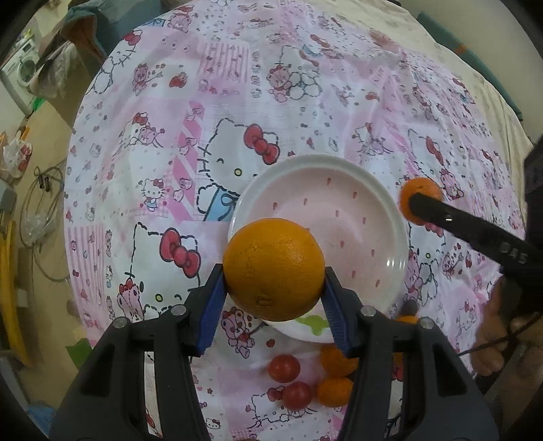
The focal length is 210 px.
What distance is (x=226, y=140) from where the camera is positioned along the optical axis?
234 millimetres

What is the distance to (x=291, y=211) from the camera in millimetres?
229

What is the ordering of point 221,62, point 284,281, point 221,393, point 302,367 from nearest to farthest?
point 284,281
point 221,393
point 302,367
point 221,62

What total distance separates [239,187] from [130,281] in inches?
5.92

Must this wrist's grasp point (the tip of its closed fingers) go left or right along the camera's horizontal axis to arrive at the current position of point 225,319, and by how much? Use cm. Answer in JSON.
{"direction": "left", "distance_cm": 4.3}

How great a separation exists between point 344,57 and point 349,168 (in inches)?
11.17

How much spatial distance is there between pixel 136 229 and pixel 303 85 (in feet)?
0.966

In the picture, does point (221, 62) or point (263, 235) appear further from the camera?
point (221, 62)

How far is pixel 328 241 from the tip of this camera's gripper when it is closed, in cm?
11.5

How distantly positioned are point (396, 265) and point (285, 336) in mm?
148

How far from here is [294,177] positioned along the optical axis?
22.7cm

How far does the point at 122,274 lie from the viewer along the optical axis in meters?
0.161

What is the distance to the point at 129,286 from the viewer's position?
0.156m

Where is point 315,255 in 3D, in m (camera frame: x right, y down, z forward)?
(0.022, 0.019, 0.104)

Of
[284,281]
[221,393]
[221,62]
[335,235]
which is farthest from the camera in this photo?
[221,62]

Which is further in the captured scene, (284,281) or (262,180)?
(262,180)

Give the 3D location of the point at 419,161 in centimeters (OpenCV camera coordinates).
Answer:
(24.3, -9.3, 27.5)

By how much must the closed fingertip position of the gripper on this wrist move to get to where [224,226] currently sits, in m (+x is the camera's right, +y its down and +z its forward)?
(-0.047, -0.026, 0.074)

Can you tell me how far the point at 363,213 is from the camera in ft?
0.778

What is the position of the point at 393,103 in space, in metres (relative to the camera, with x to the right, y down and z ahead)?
(0.233, -0.221, 0.310)

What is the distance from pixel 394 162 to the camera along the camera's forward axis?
0.265 metres

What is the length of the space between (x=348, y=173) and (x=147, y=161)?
9.03 inches

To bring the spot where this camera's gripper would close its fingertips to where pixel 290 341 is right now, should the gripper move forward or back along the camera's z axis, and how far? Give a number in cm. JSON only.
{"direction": "forward", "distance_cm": 5.3}

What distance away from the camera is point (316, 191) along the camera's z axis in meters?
0.237

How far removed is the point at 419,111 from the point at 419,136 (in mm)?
72

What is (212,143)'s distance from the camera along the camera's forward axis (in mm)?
230

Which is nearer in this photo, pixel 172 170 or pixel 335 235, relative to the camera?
pixel 172 170
